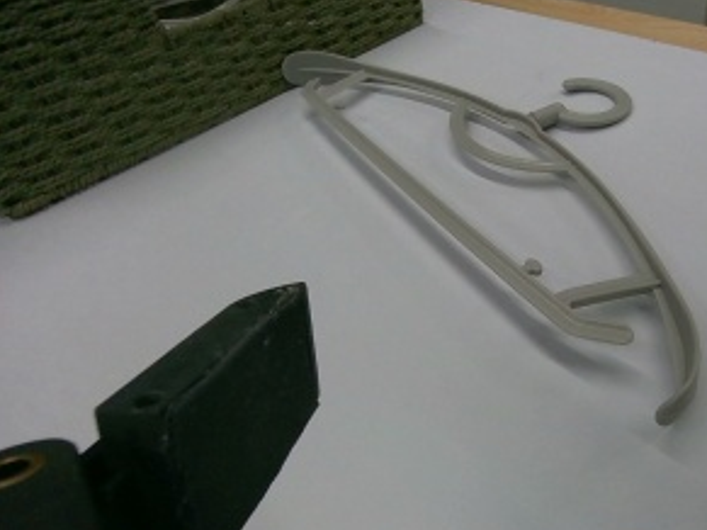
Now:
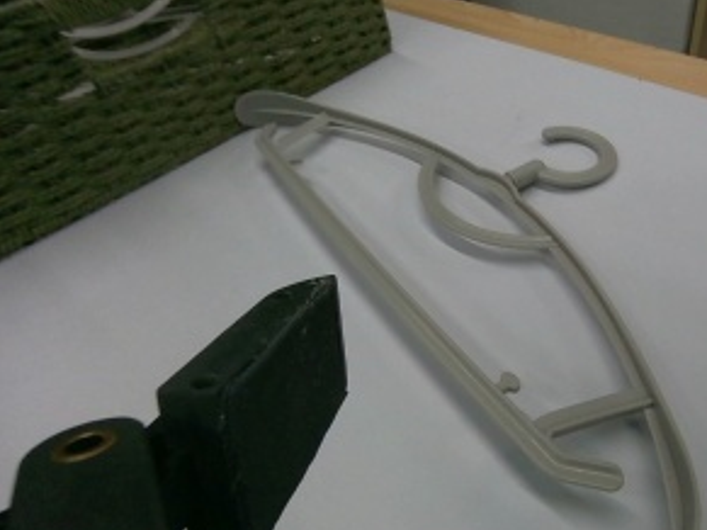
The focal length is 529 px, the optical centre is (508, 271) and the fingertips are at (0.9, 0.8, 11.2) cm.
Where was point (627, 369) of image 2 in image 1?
[638, 259]
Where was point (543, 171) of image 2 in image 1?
[563, 112]
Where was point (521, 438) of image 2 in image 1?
[544, 306]
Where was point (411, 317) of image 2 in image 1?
[445, 224]
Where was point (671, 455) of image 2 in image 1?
[676, 320]
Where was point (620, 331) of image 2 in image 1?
[633, 231]
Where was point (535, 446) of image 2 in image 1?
[556, 310]
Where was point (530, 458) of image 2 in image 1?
[551, 328]
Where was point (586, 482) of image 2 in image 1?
[600, 337]
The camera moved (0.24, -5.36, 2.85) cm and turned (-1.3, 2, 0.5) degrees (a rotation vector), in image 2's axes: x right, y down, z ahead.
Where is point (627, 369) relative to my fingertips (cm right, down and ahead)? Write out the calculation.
In image 1: (638, 259)
Lens distortion: small
Without the rotation = (638, 259) rotated by (1.3, -2, -0.5) degrees = (619, 246)
Shift in y = 246 - 369 = -123 px
Pixels from centre = 246 - 271 = -25 px
Depth = (focal length * move down - pixels from centre * move ahead) / shift = (529 * (-5.36) - (-25) * 2.85) / (-123) = (-2835.44 - (-71.25)) / (-123) = -2764.19 / (-123) = 22.5 cm
Right of the camera = (x - centre x) * depth / focal length = (627 - 508) * 22.5 / 529 = 5.1 cm
Down from the camera = (y - centre y) * depth / focal length = (369 - 271) * 22.5 / 529 = 4.2 cm
From the fingertips = (right, down, depth) - fingertips = (5.1, 4.2, 22.5) - (0.9, 0.8, 11.2) = (4.2, 3.4, 11.3) cm
Would closing now pinch that exact spot? no
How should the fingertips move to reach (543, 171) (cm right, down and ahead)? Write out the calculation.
In image 1: (563, 112)
Lens distortion: small
Without the rotation = (563, 112) rotated by (1.3, -2, -0.5) degrees = (543, 99)
Shift in y = 99 - 171 = -72 px
Pixels from centre = 99 - 271 = -172 px
Depth = (focal length * move down - pixels from centre * move ahead) / shift = (529 * (-5.36) - (-172) * 2.85) / (-72) = (-2835.44 - (-490.2)) / (-72) = -2345.24 / (-72) = 32.6 cm
Right of the camera = (x - centre x) * depth / focal length = (543 - 508) * 32.6 / 529 = 2.2 cm
Down from the camera = (y - centre y) * depth / focal length = (171 - 271) * 32.6 / 529 = -6.2 cm
From the fingertips = (right, down, depth) - fingertips = (2.2, -6.2, 32.6) - (0.9, 0.8, 11.2) = (1.3, -7.0, 21.4) cm
Would closing now pinch that exact spot? no
